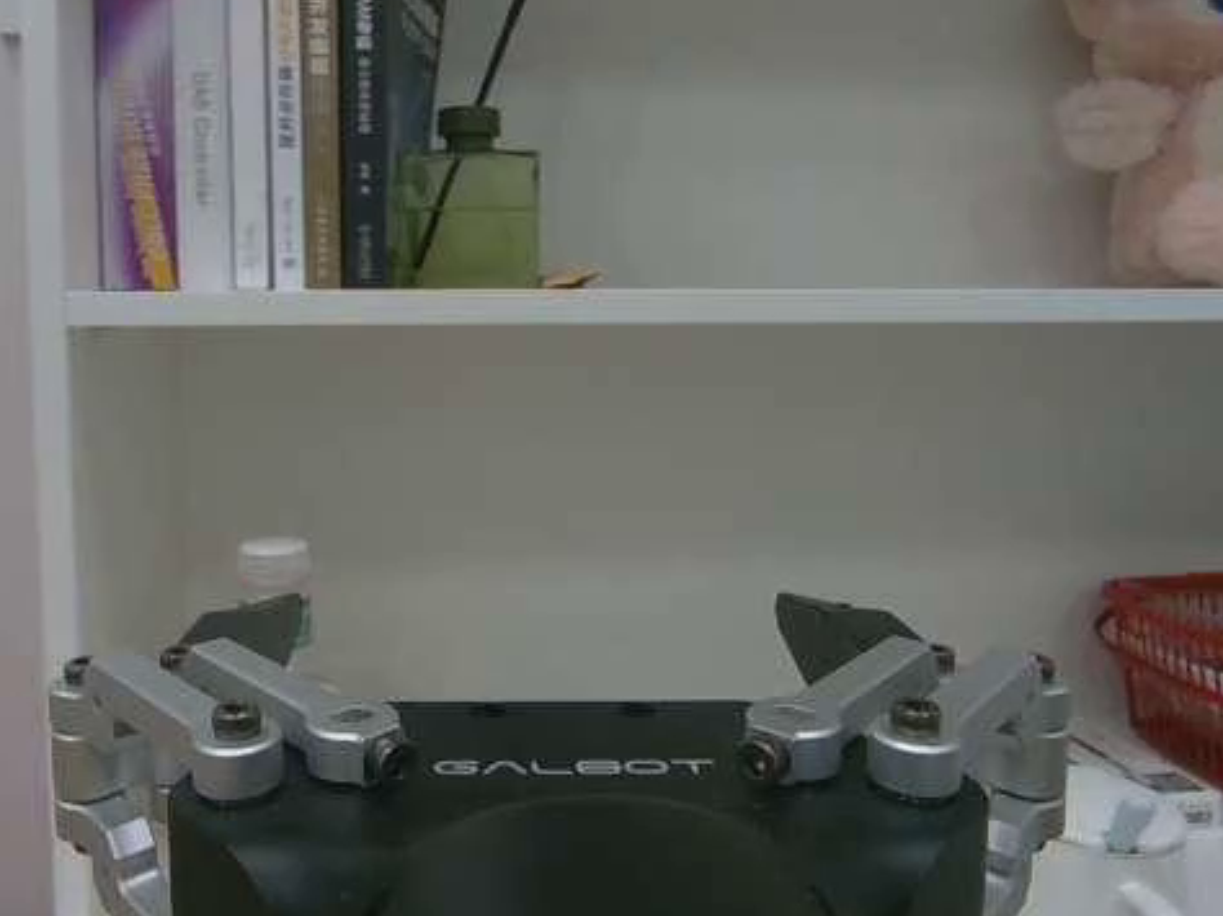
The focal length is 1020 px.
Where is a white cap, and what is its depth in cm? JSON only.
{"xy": [274, 566], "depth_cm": 56.6}
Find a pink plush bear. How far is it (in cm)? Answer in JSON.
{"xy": [1193, 24], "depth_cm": 70.3}
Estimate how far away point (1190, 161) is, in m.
0.693
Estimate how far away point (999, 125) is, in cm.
79.6
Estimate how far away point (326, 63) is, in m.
0.572
